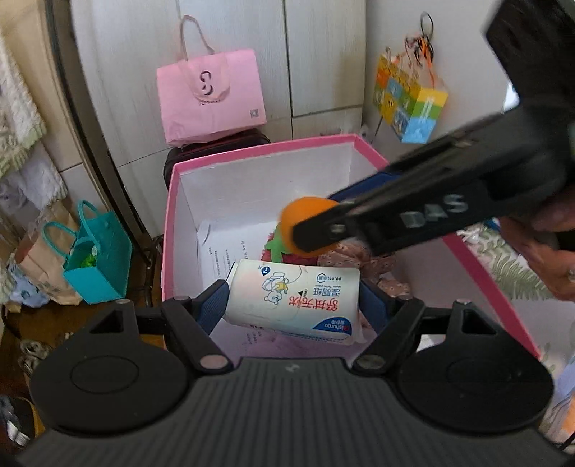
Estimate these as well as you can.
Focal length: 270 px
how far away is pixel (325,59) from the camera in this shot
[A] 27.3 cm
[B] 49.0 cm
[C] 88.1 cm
C
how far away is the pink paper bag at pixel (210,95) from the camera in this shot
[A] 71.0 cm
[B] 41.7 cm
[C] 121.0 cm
A
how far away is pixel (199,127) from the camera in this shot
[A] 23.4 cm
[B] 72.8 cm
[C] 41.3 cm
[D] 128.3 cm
B
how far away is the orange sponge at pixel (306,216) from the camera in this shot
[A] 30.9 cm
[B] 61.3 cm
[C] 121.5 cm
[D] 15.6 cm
D
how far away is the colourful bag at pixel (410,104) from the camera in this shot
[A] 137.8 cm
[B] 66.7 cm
B
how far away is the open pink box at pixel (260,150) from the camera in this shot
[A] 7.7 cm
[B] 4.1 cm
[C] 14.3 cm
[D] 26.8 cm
D
